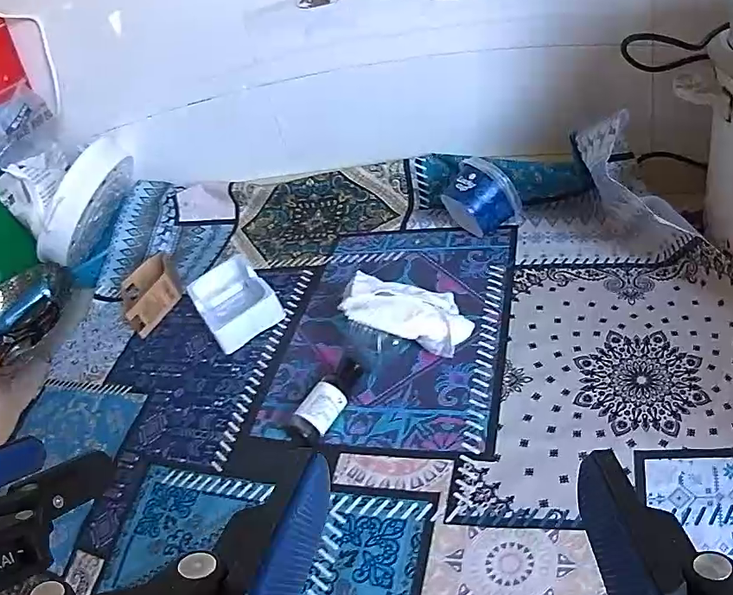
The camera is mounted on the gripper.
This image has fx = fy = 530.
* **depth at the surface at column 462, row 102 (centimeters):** 54.0
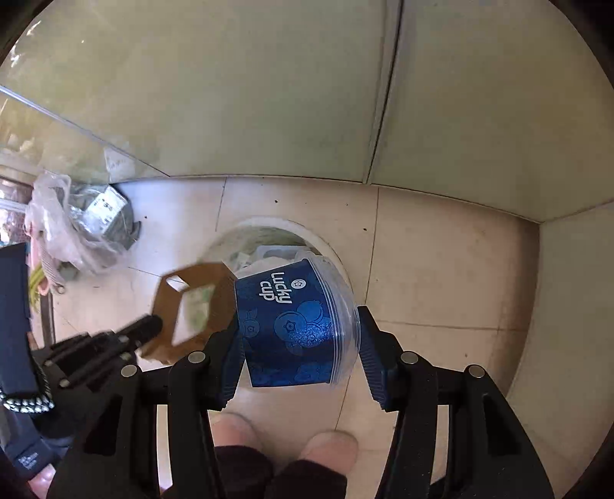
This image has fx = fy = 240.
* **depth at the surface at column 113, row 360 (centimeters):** 13.1
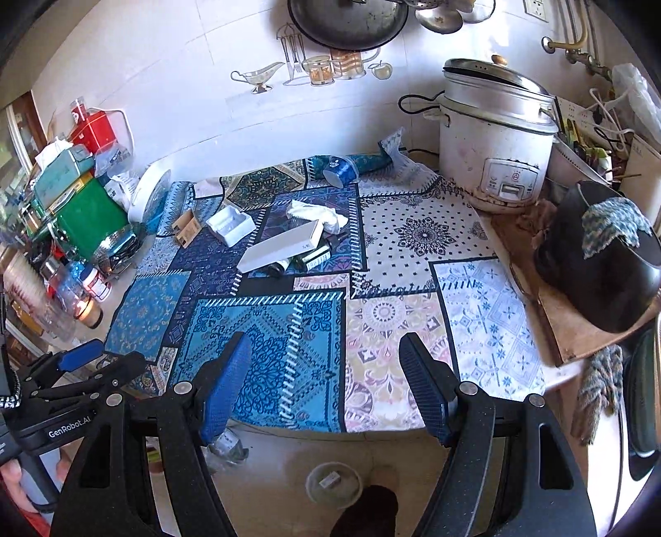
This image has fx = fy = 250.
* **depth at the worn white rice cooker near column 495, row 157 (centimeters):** 31.5
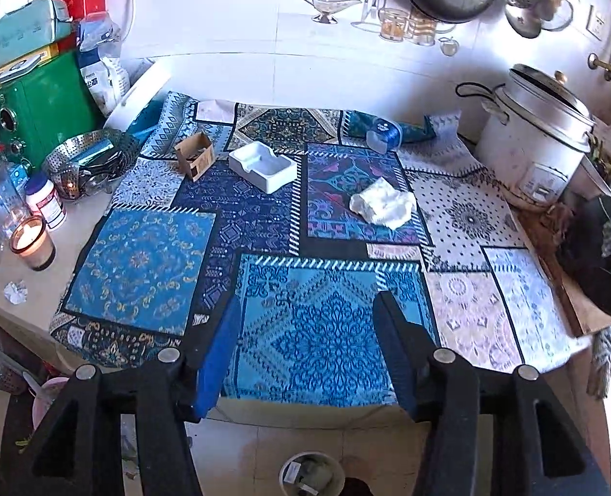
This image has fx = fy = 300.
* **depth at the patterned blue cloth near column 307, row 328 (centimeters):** 33.4
